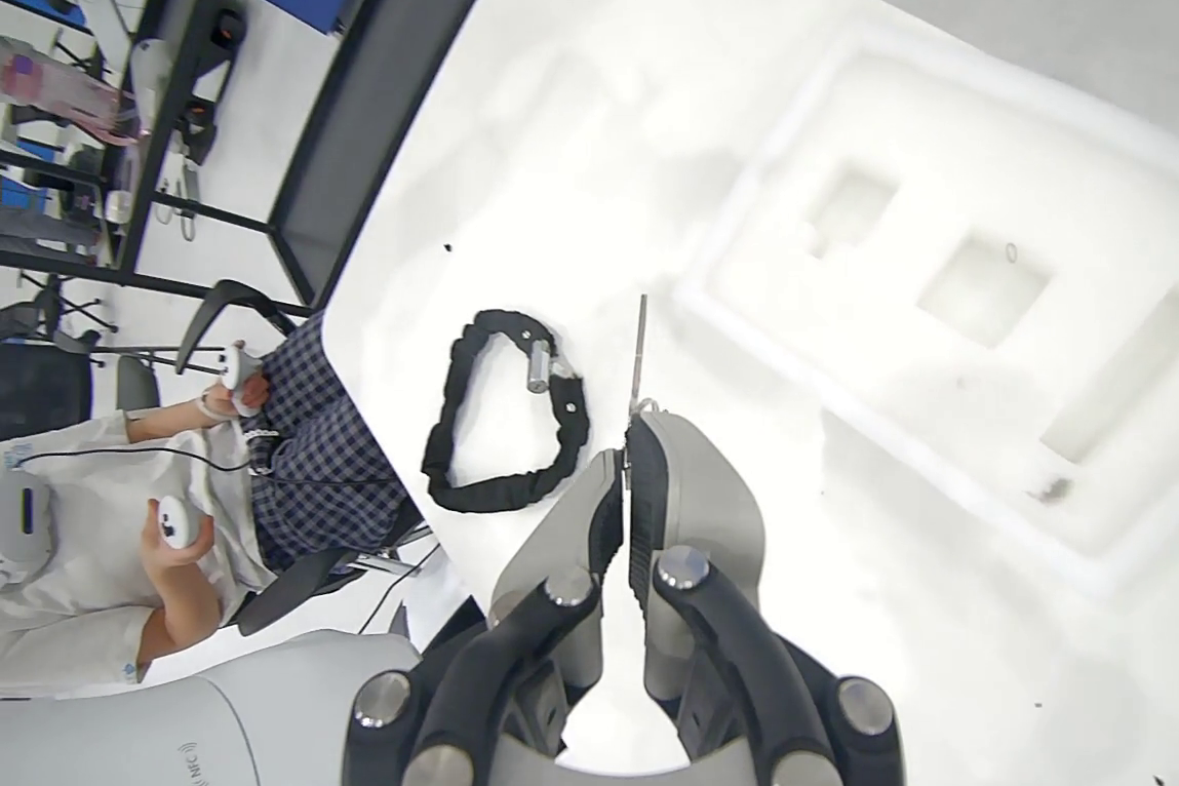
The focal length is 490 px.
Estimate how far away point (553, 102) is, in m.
0.454
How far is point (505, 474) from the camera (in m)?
0.492
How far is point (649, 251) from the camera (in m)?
0.405
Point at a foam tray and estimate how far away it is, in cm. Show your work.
Location: (987, 308)
Edges: (901, 460), (1135, 118)
Apparent span = √((1135 - 901)² + (460 - 118)²) = 414 px
True span ≈ 21.4 cm
Depth = focal length × true span / apparent span = 490 × 21.4 / 414 = 25.3 cm
